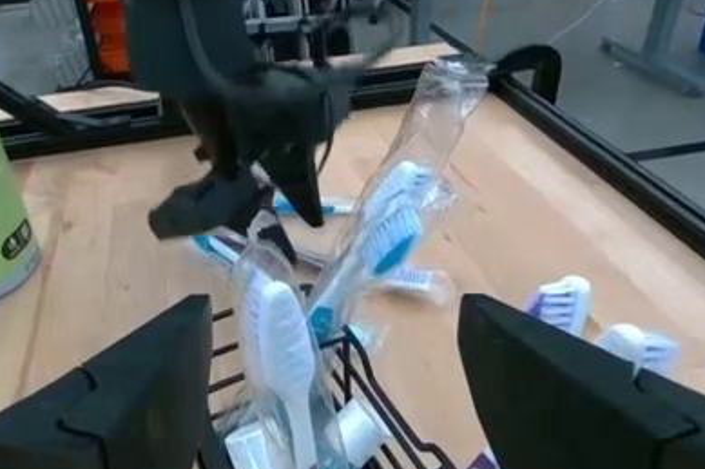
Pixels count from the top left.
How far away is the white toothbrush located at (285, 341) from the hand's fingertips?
5.3 cm
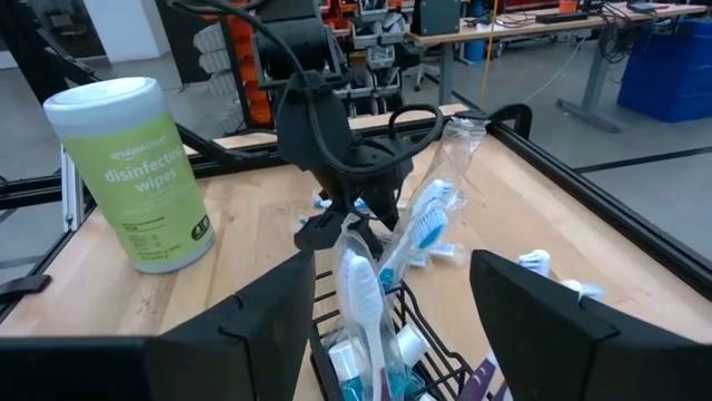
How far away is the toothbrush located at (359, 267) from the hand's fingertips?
4.7 cm
